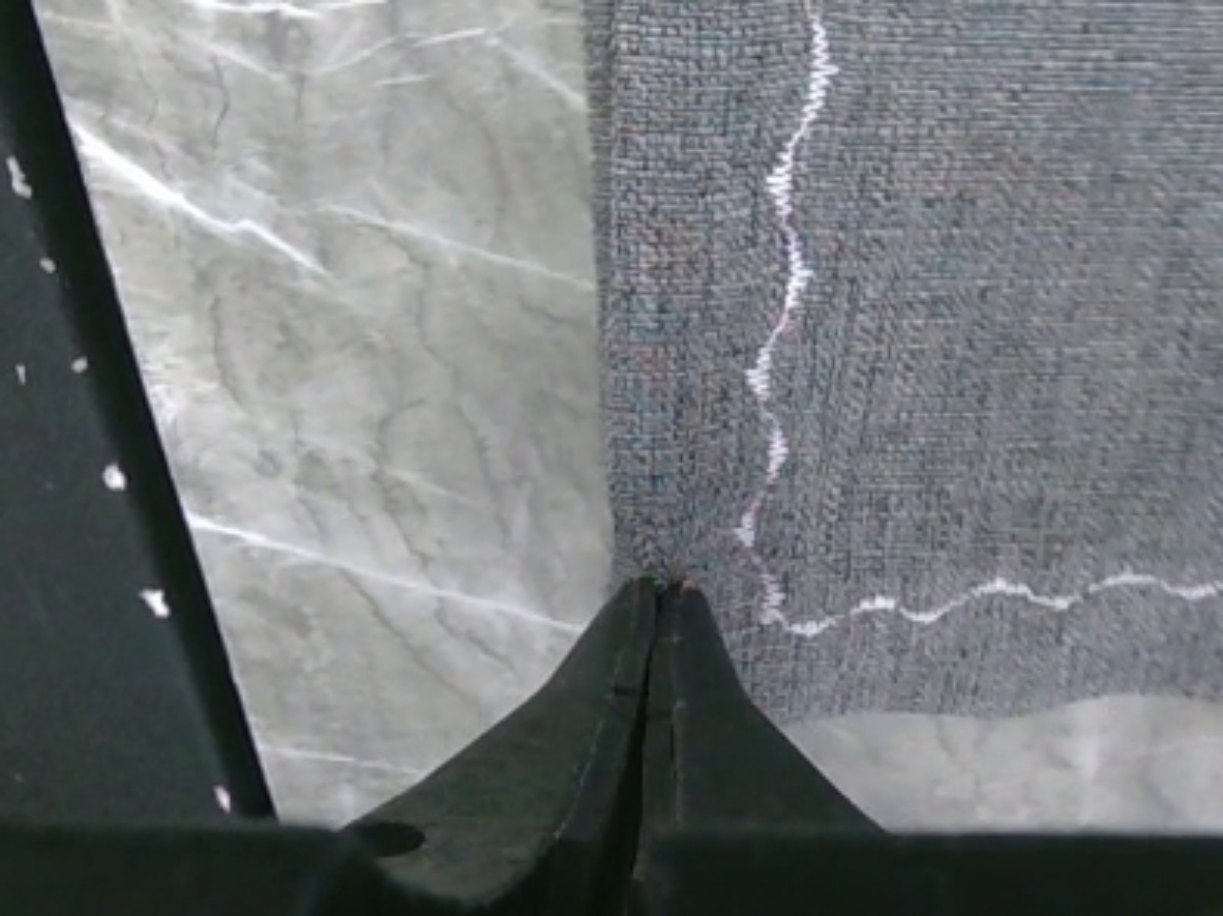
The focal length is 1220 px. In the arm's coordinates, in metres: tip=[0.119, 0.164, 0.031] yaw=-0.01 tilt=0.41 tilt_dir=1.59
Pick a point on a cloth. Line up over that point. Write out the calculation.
Cloth: pixel (1134, 131)
Going straight down, the gripper lands at: (664, 544)
Offset right in the picture ≈ 0.054 m
Offset up in the picture ≈ 0.055 m
Picture right, in the arm's axes = (cos(yaw), sin(yaw)) = (cos(-0.01), sin(-0.01)) = (1.000, -0.010)
Picture up, in the arm's axes = (-sin(yaw), cos(yaw)) = (0.010, 1.000)
Move = offset right × picture right + offset up × picture up = 0.054 × (1.000, -0.010) + 0.055 × (0.010, 1.000) = (0.055, 0.054) m
New position = tip + move = (0.119, 0.164) + (0.055, 0.054) = (0.174, 0.218) m
Length of the move = √(0.055² + 0.054²) = 0.077 m
Lined up before the move (within 0.02 m)? 0.077 ≥ 0.02, so no
